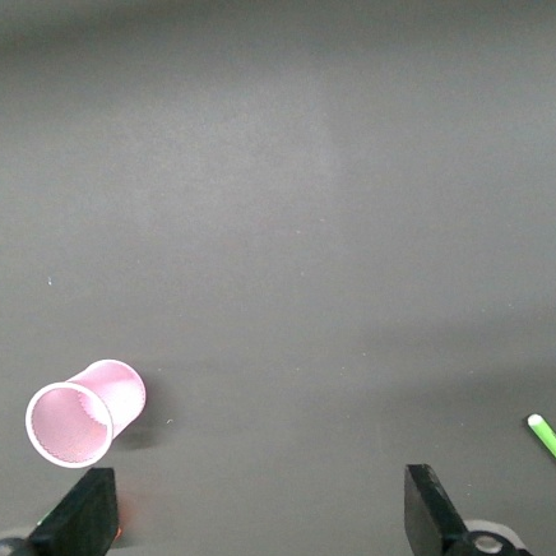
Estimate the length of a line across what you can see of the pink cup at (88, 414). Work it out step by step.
Real size ≈ 12.5 cm
Endpoints: (32, 443), (143, 387)
Apparent size = √((143 − 32)² + (443 − 387)²) = 124 px
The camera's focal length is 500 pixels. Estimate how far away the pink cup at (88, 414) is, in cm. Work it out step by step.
Distance from the camera = focal length × real size ÷ apparent size = 500 × 12.5 ÷ 124 = 50.4 cm
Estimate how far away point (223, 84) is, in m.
0.507
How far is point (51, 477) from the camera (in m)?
0.610
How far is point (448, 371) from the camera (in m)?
0.538
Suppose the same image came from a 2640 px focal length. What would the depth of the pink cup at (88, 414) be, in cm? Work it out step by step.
Distance from the camera = focal length × real size ÷ apparent size = 2640 × 12.5 ÷ 124 = 266.1 cm
